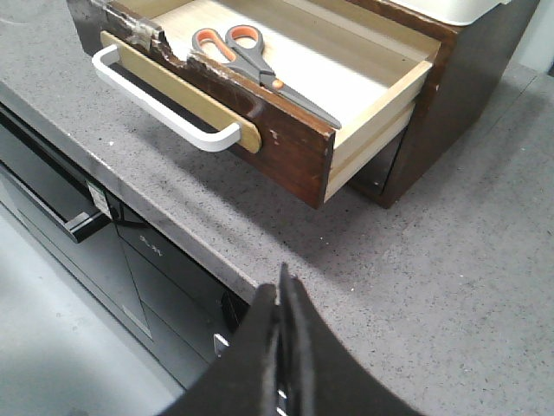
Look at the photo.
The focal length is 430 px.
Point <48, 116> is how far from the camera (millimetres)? About 552 mm from the camera.
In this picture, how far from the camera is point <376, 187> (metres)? About 0.470 m from the camera.
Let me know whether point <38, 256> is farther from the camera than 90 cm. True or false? True
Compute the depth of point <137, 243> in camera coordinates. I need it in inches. I'd estimate 25.3 in.
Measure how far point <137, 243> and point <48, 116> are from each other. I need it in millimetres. Roughly 213 mm.
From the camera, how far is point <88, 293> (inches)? Looks like 52.9 in.
